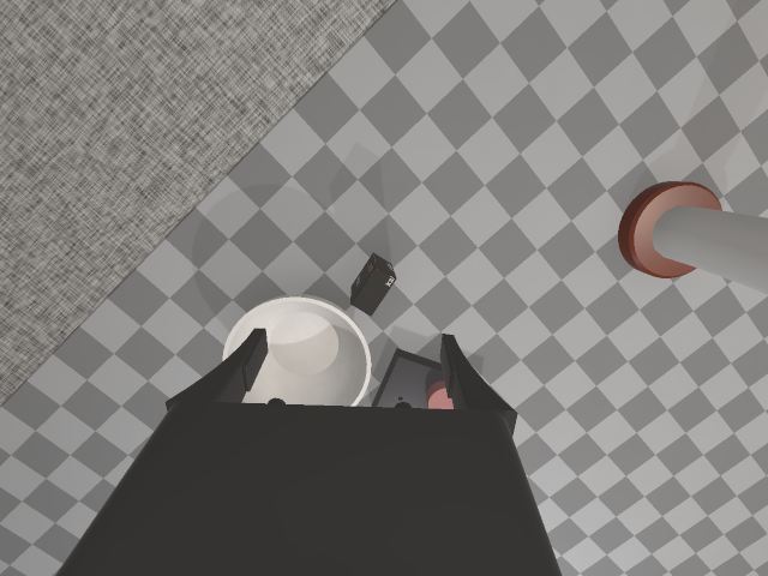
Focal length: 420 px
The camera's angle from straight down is 16 degrees.
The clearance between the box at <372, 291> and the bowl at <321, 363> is 1.0 cm.
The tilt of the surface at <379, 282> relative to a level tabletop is 0 degrees.
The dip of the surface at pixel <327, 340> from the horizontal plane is 0 degrees.
